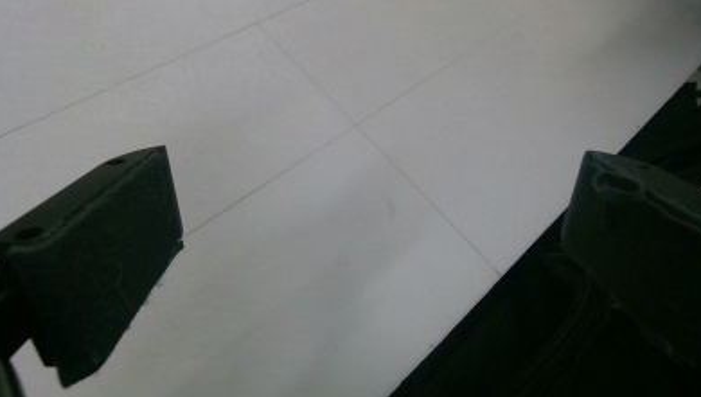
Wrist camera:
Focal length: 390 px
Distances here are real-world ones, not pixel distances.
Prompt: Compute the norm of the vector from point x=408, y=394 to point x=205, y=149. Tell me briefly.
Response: Looks like 14.6 cm.

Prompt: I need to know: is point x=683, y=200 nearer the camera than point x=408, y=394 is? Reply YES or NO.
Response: YES.

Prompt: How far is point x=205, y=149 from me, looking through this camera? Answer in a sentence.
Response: The camera is 19.2 cm from point x=205, y=149.

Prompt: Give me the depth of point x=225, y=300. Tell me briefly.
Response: About 16.3 cm from the camera.

